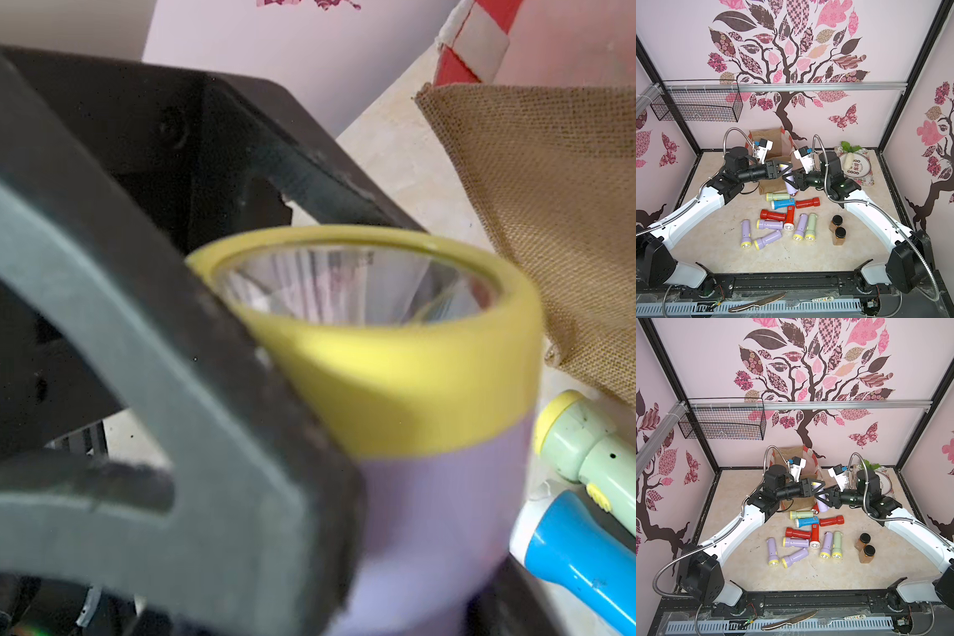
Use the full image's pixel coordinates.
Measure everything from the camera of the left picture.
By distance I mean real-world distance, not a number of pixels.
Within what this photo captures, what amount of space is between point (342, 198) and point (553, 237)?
0.666 feet

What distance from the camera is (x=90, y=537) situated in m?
0.066

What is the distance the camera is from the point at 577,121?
20.4 centimetres

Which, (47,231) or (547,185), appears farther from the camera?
(547,185)

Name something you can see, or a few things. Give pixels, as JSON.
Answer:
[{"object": "lilac flashlight", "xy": [426, 526]}]

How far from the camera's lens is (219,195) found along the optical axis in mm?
129

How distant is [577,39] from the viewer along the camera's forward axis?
0.323 m

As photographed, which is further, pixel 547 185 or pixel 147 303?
pixel 547 185

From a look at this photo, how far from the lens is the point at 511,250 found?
315 mm

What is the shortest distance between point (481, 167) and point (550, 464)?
0.182m

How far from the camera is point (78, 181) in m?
0.064

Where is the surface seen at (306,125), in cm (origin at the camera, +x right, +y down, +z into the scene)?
(-0.3, -4.1, 12.2)

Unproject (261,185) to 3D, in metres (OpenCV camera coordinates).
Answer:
(-0.013, -0.029, 0.125)

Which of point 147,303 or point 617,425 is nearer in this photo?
point 147,303

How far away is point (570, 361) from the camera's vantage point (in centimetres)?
38.8

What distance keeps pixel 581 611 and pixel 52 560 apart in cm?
34.3

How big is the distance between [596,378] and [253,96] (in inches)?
13.17

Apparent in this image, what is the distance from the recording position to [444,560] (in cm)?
6.3
